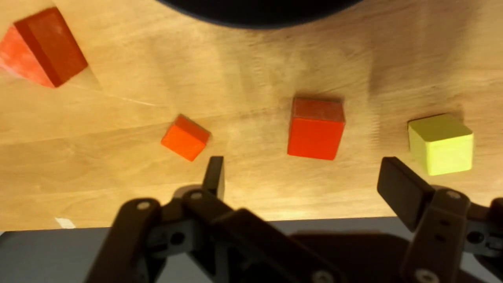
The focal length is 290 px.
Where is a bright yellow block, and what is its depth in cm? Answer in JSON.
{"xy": [441, 138], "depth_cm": 19.7}
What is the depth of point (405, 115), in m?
0.220
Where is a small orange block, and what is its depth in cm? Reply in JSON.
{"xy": [186, 138], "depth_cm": 24.5}
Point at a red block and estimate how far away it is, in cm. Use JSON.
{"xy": [318, 121], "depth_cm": 20.3}
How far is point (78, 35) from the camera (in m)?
0.217
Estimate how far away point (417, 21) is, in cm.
17.9
